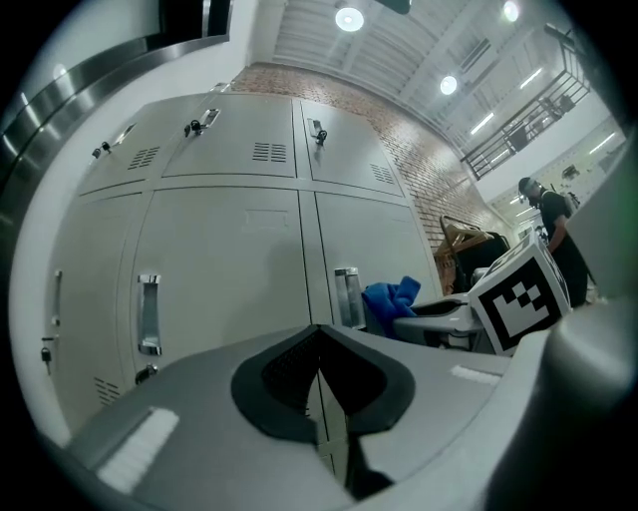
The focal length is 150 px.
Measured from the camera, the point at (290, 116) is 13.5 inches away.
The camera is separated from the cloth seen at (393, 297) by 7.8 inches.
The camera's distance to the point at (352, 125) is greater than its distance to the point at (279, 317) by 9.7 inches.
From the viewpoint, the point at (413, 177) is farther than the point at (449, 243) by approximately 26.1 inches.
